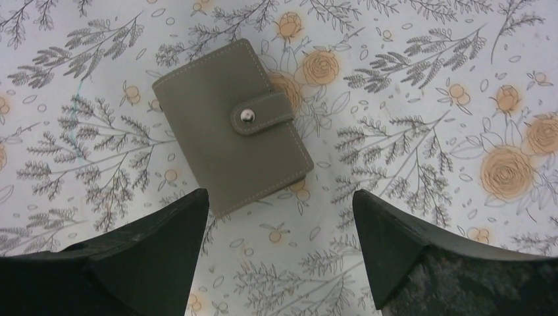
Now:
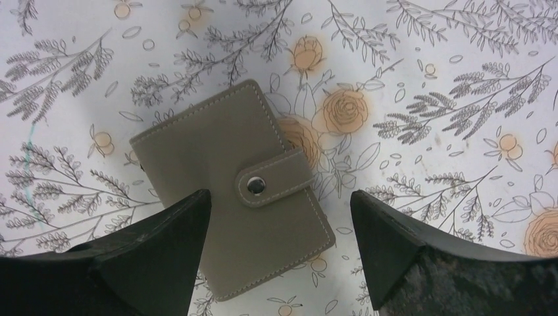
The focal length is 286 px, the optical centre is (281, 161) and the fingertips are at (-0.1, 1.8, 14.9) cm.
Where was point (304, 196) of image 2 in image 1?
[287, 127]
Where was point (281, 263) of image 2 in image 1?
[269, 183]
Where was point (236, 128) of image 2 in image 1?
[233, 74]
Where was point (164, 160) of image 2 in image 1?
[178, 99]
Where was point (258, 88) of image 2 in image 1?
[249, 45]
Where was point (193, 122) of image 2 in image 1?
[199, 70]
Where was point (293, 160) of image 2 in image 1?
[277, 98]
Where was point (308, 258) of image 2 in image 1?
[292, 183]
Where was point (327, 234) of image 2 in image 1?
[306, 159]
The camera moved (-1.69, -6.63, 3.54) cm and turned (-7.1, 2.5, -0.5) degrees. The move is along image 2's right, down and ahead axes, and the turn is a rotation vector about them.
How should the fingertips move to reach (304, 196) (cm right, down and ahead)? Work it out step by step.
Match in image 1: (287, 127)
Lens distortion: small
Without the rotation = (287, 127) rotated by (7.1, -2.5, 0.5) degrees = (275, 90)
Disparity in y = 90 − 196 = -106 px
Pixels from centre = 90 − 161 = -71 px
Depth = (focal length × move down − pixels from centre × move ahead) ÷ disparity = (286 × (-6.63) − (-71) × 3.54) ÷ (-106) = (-1896.18 − (-251.34)) ÷ (-106) = -1644.84 ÷ (-106) = 15.5 cm
Right of the camera = (x − centre x) × depth ÷ focal length = (304 − 281) × 15.5 ÷ 286 = 1.2 cm
Down from the camera = (y − centre y) × depth ÷ focal length = (196 − 161) × 15.5 ÷ 286 = 1.9 cm
From the fingertips = (right, down, depth) − fingertips = (1.2, 1.9, 15.5) − (-0.1, 1.8, 14.9) = (1.3, 0.1, 0.6) cm
Is that point where the fingertips would close? yes
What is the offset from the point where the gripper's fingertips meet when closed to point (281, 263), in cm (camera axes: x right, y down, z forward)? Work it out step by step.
Match in image 1: (269, 183)
Lens distortion: small
Without the rotation = (269, 183) rotated by (7.1, -2.5, 0.5) degrees = (256, 147)
Disparity in y = 147 − 263 = -116 px
Pixels from centre = 147 − 161 = -14 px
Depth = (focal length × move down − pixels from centre × move ahead) ÷ disparity = (286 × (-6.63) − (-14) × 3.54) ÷ (-116) = (-1896.18 − (-49.56)) ÷ (-116) = -1846.62 ÷ (-116) = 15.9 cm
Right of the camera = (x − centre x) × depth ÷ focal length = (281 − 281) × 15.9 ÷ 286 = 0.0 cm
Down from the camera = (y − centre y) × depth ÷ focal length = (263 − 161) × 15.9 ÷ 286 = 5.7 cm
From the fingertips = (right, down, depth) − fingertips = (0.0, 5.7, 15.9) − (-0.1, 1.8, 14.9) = (0.1, 3.9, 1.0) cm
Is that point where the fingertips would close? no
